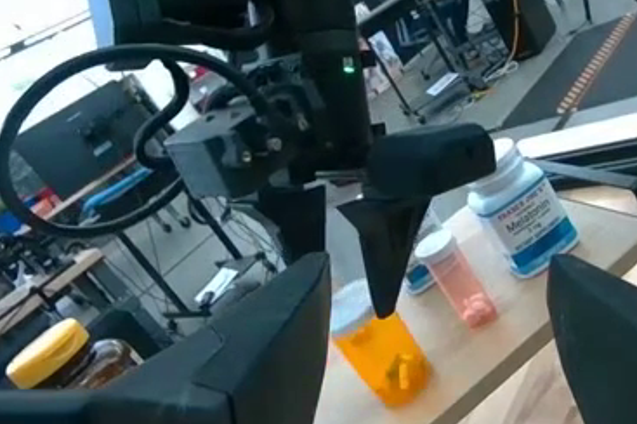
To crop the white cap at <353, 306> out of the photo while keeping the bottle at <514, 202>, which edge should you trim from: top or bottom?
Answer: bottom
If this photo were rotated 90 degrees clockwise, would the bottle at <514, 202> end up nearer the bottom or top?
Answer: bottom
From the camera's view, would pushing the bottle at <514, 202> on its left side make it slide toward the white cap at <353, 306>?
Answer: no
